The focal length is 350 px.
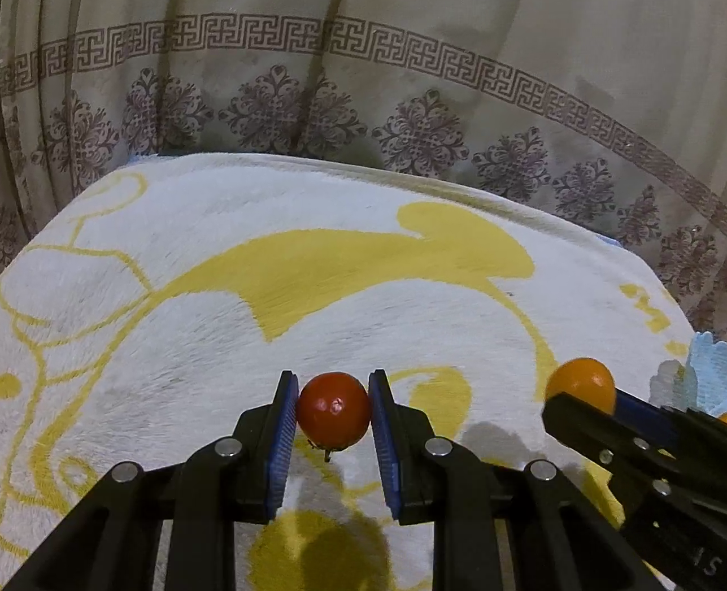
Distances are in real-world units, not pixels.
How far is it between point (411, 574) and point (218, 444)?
0.118m

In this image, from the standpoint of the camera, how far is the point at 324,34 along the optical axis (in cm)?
33.3

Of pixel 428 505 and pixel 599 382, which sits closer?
pixel 428 505

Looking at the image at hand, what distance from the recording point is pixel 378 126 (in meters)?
0.414

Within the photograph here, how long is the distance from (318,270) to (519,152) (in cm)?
37.3

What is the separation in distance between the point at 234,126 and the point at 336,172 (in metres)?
0.169

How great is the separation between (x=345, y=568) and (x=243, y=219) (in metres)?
0.258

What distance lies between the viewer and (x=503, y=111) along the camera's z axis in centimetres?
39.8

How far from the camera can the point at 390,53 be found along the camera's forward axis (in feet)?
1.120

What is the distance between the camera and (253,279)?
0.739 feet

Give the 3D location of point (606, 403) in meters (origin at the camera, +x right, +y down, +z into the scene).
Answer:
(0.109, 0.047, 0.122)

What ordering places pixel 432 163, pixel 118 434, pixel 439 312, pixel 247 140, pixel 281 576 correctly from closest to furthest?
1. pixel 281 576
2. pixel 118 434
3. pixel 439 312
4. pixel 247 140
5. pixel 432 163

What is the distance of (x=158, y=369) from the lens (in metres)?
0.162

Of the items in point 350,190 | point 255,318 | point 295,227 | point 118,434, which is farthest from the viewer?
point 350,190

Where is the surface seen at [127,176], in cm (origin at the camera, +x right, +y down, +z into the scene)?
(-25.0, -12.9, 29.5)

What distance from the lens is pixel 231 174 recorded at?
323 mm

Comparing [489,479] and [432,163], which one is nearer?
[489,479]

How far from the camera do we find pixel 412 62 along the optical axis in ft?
1.172

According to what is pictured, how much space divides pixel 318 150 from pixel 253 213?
200 mm

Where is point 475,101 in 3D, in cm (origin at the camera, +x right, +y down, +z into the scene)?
(15.4, -25.6, 39.6)

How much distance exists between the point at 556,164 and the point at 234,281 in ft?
1.627

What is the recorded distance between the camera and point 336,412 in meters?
0.111

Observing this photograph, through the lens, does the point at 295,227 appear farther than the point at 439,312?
Yes
